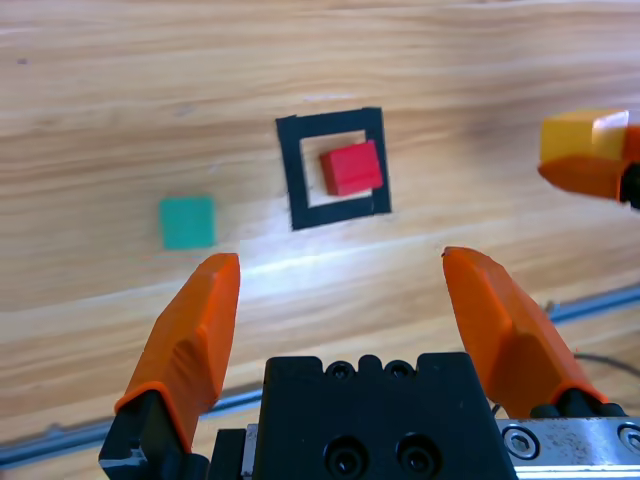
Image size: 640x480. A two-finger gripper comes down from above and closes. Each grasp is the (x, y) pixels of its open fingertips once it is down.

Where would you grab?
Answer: [[332, 124], [360, 212]]

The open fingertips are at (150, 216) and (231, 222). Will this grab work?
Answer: Yes

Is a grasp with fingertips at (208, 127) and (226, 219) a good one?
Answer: No

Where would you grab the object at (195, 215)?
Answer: [[154, 221], [228, 218]]

